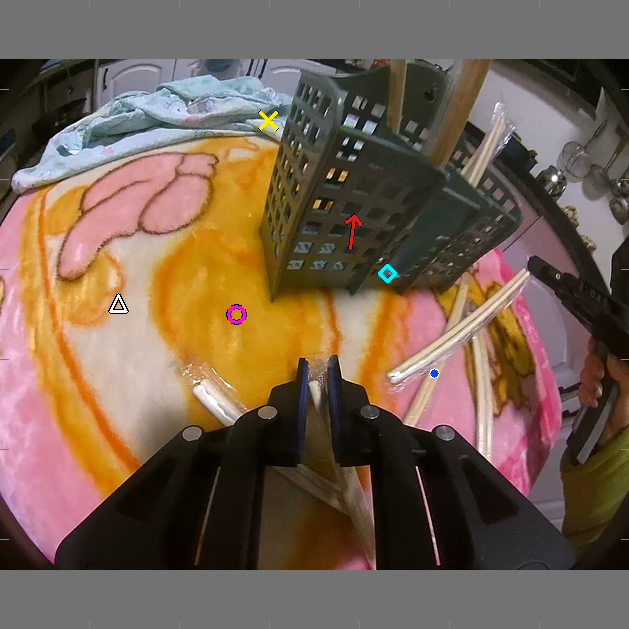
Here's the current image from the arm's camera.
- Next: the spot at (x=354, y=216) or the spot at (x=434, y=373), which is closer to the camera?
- the spot at (x=354, y=216)
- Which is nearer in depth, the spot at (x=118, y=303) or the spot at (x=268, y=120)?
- the spot at (x=118, y=303)
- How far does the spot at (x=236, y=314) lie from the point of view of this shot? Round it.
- 14cm
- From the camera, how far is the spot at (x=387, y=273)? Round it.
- 17cm
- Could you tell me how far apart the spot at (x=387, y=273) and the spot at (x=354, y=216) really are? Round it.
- 7cm
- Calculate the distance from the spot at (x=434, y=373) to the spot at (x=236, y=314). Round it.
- 15cm
